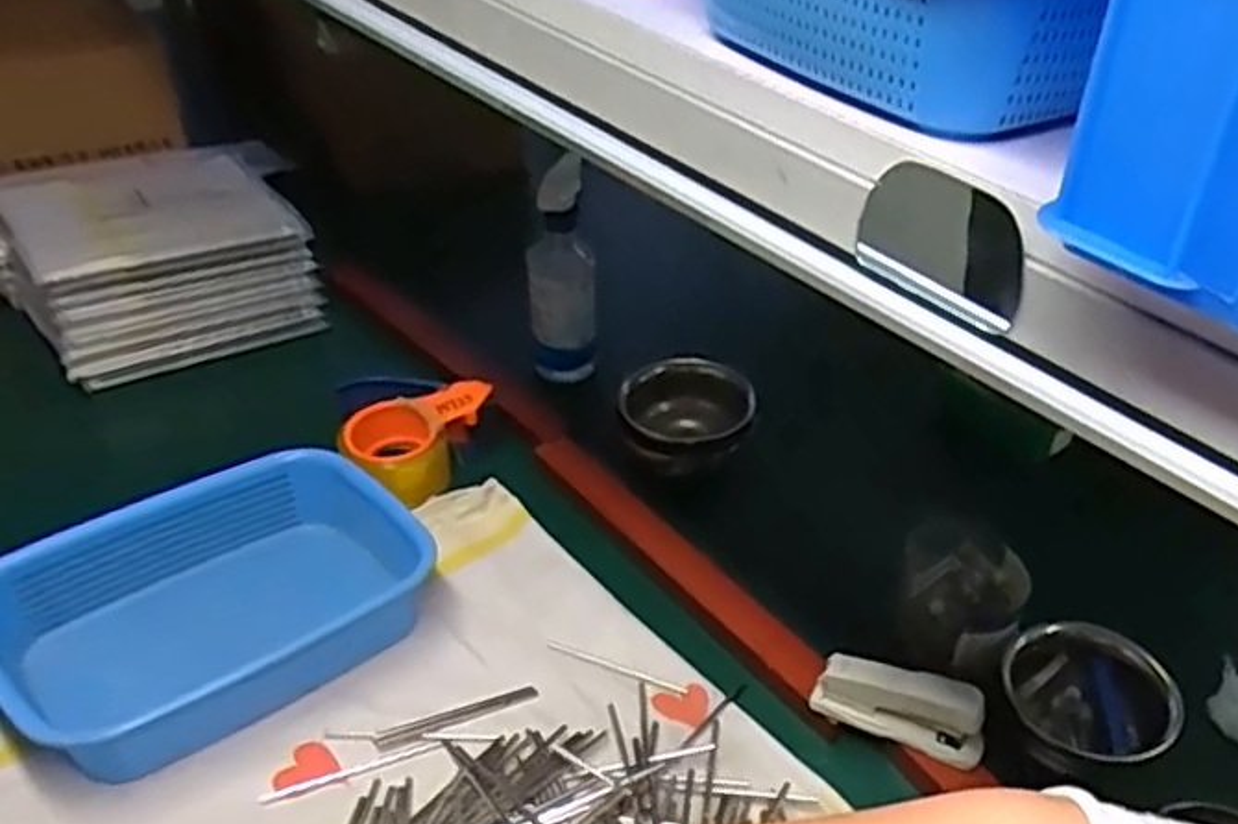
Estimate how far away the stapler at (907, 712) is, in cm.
76.0
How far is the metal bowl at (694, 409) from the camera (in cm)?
98.6
